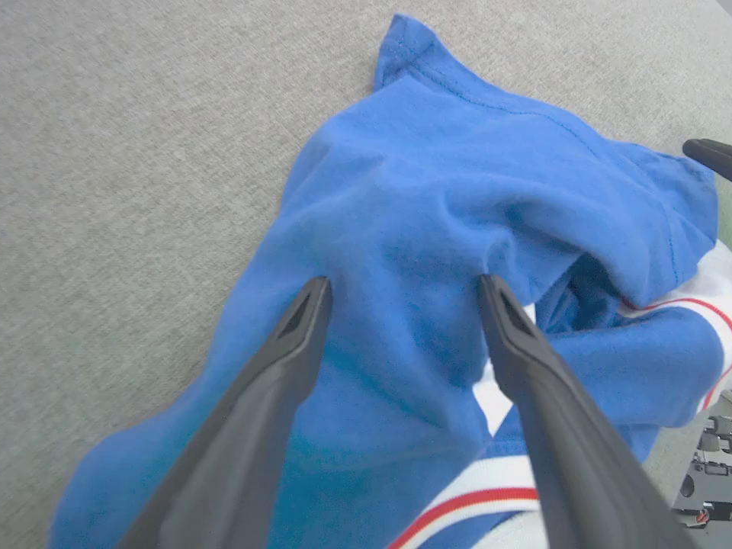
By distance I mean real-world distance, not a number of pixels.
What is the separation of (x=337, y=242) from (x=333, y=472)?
0.069 metres

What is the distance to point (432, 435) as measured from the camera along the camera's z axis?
10.8cm

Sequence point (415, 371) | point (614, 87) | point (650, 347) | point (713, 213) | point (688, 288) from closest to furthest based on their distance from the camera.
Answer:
point (415, 371) → point (650, 347) → point (688, 288) → point (713, 213) → point (614, 87)

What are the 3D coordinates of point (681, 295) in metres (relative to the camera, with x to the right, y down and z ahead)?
(0.145, 0.010, 0.159)

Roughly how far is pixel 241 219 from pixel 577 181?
5.14 inches

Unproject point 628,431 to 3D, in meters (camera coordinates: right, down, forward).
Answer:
(0.111, 0.067, 0.149)

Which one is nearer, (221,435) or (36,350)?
(221,435)

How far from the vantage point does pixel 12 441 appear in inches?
4.39

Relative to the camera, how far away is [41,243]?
12.7 centimetres

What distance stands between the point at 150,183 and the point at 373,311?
9.9cm

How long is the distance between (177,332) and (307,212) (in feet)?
0.196

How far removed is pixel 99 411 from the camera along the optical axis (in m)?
0.118

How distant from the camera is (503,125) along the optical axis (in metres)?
0.159

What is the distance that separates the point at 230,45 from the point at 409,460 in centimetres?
18.4

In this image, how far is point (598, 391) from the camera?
0.457 ft

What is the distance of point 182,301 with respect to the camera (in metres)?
0.132

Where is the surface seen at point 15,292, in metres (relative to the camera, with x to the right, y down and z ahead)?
(-0.112, 0.006, 0.122)

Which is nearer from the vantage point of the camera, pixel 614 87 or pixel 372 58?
pixel 372 58

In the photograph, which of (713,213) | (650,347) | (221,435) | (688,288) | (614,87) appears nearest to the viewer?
(221,435)

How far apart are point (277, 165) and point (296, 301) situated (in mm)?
76

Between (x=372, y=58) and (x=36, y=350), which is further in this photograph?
(x=372, y=58)

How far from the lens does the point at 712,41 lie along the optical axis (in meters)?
0.294

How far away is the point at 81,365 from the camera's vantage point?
12.1 centimetres
